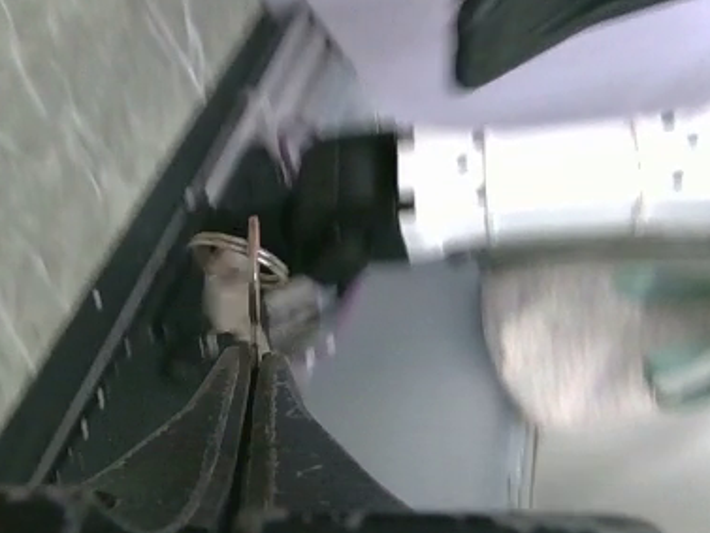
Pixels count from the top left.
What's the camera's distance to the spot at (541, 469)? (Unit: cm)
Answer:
93.8 cm
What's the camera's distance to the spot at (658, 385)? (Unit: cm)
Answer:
86.1 cm
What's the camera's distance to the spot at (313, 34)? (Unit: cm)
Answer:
70.3 cm
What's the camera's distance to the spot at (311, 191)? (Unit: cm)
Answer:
44.0 cm
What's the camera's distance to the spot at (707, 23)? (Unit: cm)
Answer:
63.4 cm
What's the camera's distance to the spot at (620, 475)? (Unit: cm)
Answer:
136.3 cm
